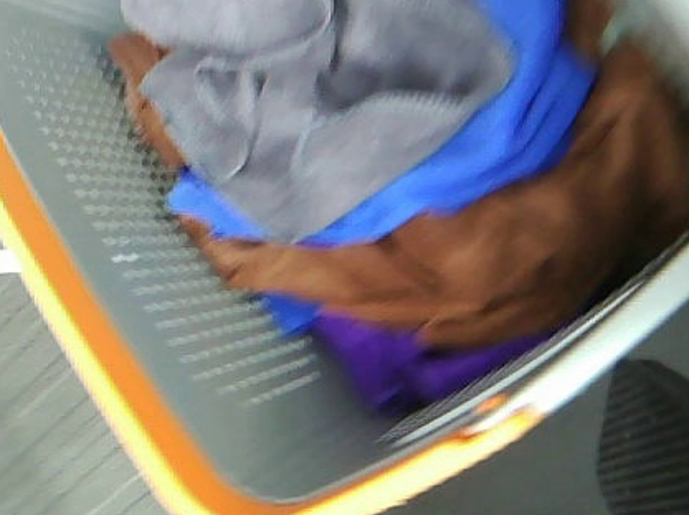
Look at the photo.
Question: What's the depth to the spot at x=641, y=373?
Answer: Its depth is about 116 millimetres.

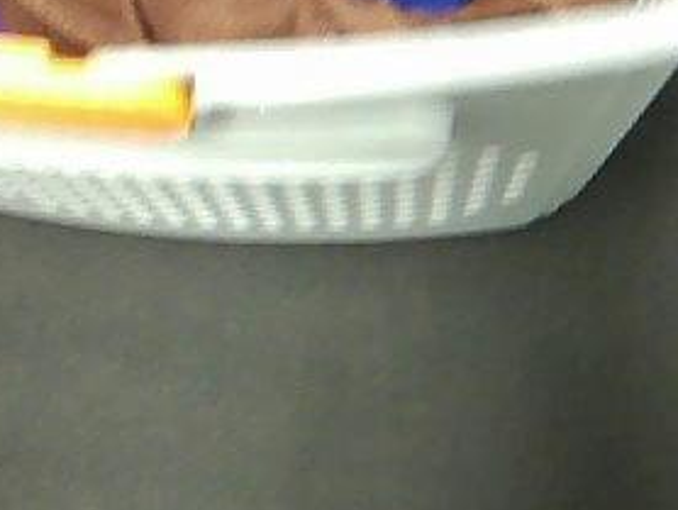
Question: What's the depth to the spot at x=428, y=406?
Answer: Its depth is about 395 millimetres.

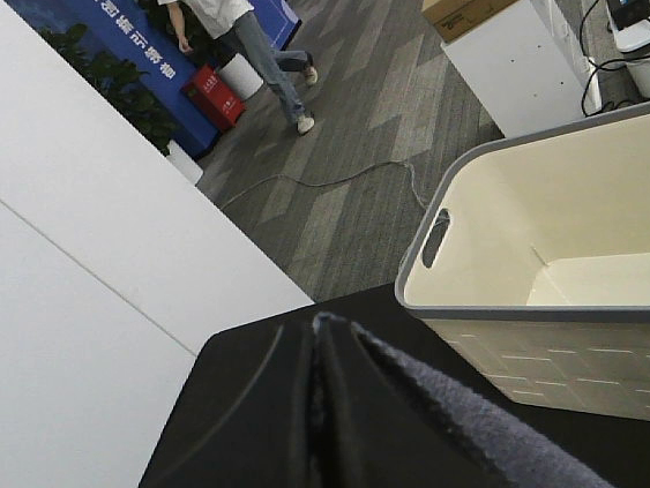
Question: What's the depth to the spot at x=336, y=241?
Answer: Its depth is about 2724 millimetres.

